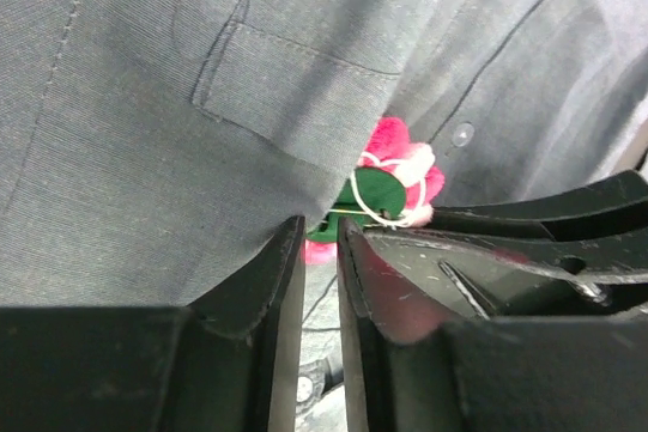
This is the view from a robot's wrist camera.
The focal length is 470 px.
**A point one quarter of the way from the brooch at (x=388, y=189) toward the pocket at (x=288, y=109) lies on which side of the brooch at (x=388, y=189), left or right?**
Left.

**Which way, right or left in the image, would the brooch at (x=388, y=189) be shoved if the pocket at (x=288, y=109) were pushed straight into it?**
Right.

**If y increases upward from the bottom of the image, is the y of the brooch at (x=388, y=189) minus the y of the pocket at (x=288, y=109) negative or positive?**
Negative.

